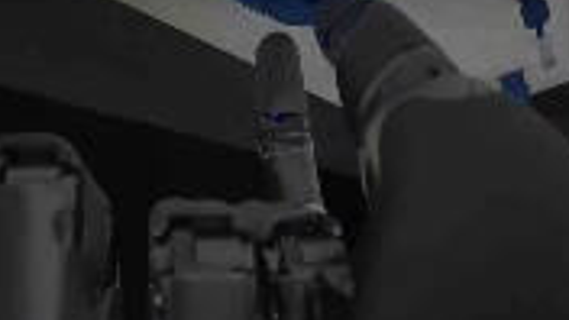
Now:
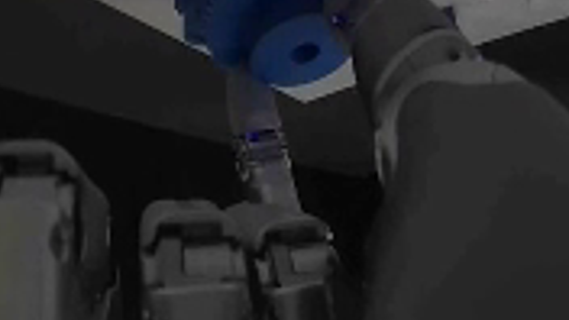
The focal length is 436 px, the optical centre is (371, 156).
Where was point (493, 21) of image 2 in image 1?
[553, 78]
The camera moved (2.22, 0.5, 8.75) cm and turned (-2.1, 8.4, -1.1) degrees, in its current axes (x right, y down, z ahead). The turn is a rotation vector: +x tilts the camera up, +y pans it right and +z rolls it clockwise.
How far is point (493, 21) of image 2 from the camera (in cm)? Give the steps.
Match in image 1: (553, 78)
Lens distortion: too large to triangulate
Depth ≈ 24.5 cm
